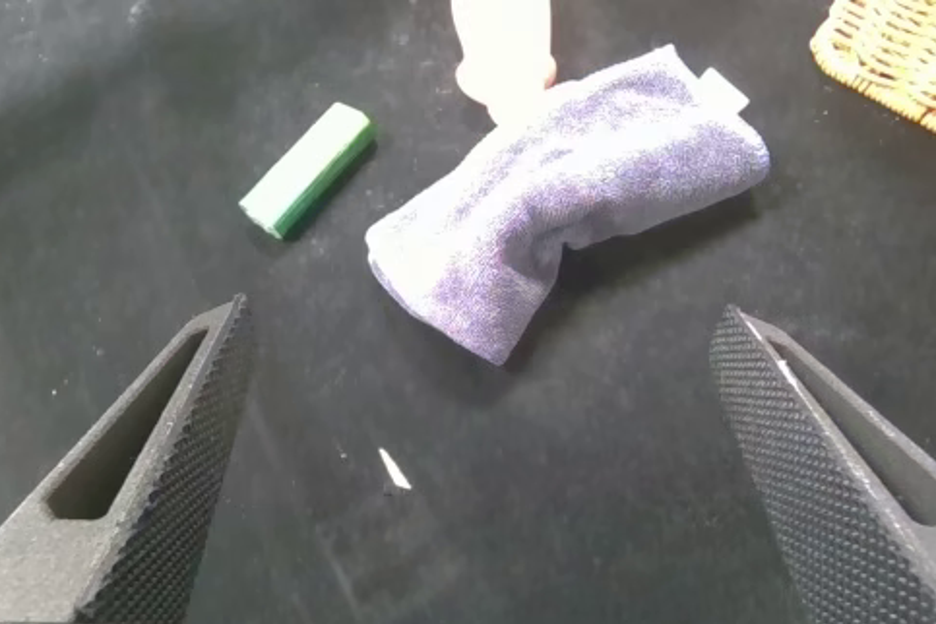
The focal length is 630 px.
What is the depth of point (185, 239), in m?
0.362
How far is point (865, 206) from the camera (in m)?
0.265
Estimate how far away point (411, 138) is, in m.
0.350
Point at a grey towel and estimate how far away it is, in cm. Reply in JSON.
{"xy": [630, 154], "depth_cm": 25.9}
